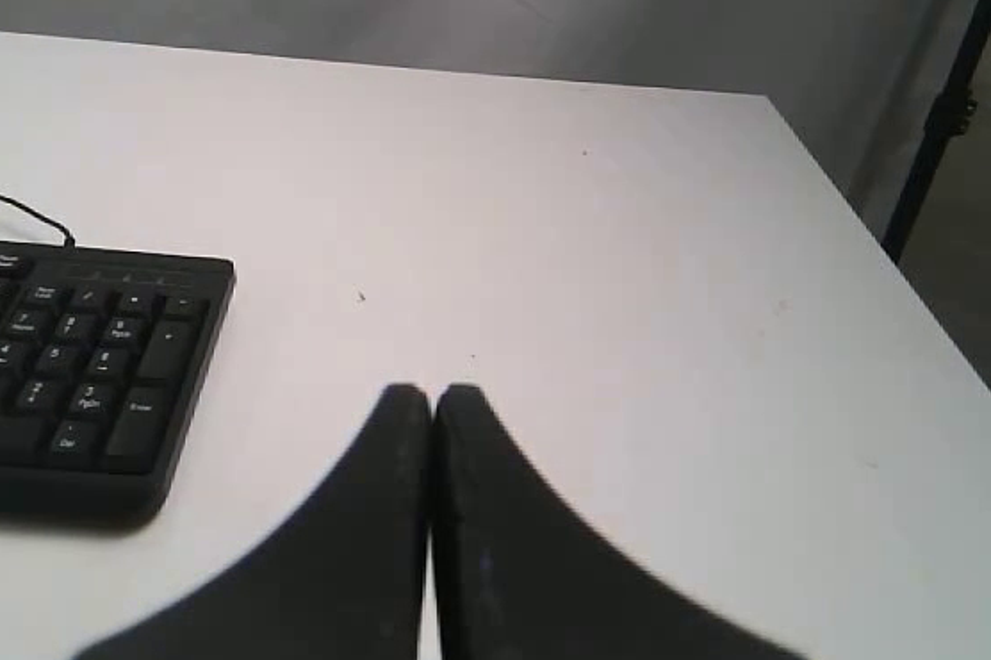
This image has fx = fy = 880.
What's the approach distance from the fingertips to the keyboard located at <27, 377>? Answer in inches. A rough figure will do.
8
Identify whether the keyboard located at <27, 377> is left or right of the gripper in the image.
left
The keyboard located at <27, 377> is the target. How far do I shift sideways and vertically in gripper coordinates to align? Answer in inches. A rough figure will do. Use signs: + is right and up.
-6, -4
